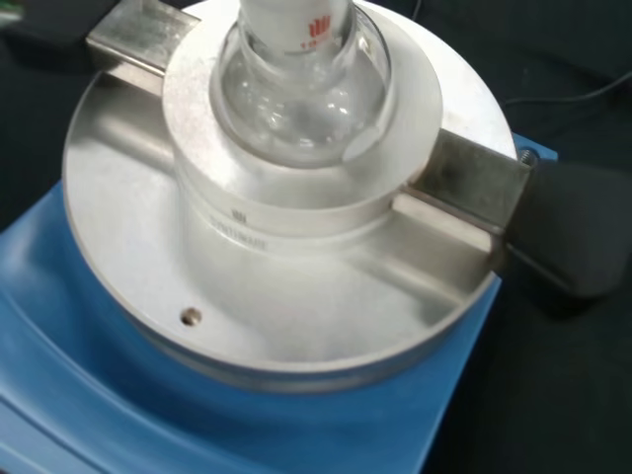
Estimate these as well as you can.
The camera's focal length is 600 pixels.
- how far away is point (380, 392) from point (197, 301)
Give it in centimeters. Answer in a sentence.
- distance from point (197, 301) to point (380, 392) is roughly 6.7 centimeters
- Judging by depth only, is point (197, 301) nearer to the viewer than point (380, 392)? (Y/N)
- Y
- How far off is point (62, 139) from whoever took this picture in centimeters? Answer in a sentence.
- Measured from the camera, point (62, 139) is 29.8 centimeters away.
